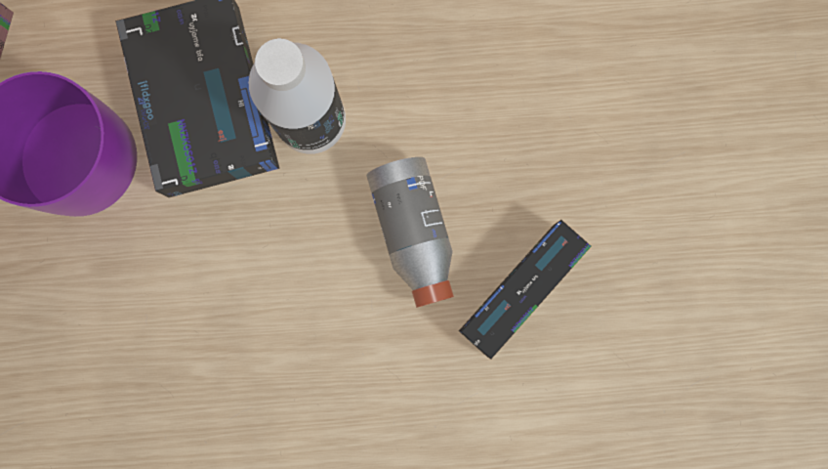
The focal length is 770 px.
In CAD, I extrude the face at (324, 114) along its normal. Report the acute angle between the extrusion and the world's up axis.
About 90°.
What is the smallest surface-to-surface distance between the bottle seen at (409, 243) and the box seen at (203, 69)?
About 72mm.
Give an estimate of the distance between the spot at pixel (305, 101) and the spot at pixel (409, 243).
About 130mm.
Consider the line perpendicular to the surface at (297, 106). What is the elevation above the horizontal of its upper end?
About 29°.
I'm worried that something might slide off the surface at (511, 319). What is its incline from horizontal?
About 0°.
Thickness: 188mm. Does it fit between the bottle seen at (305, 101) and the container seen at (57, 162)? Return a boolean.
False
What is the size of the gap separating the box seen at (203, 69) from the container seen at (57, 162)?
About 14mm.
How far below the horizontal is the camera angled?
About 84°.
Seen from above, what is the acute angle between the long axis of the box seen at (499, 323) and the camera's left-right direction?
About 48°.
